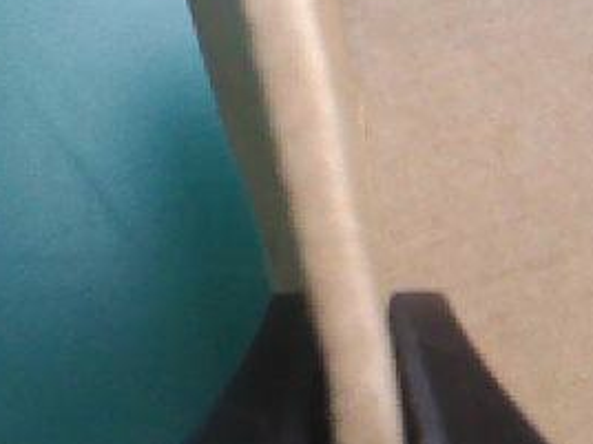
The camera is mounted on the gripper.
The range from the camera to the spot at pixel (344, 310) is 0.089 metres.
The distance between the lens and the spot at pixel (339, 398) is 0.092 metres.
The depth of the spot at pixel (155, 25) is 0.268 metres.
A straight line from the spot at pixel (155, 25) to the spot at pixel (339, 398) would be 0.191 metres long.
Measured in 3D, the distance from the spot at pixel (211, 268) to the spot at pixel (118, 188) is 0.029 metres.
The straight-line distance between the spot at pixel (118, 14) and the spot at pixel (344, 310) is 0.193 metres.
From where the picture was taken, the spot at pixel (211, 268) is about 0.269 metres away.
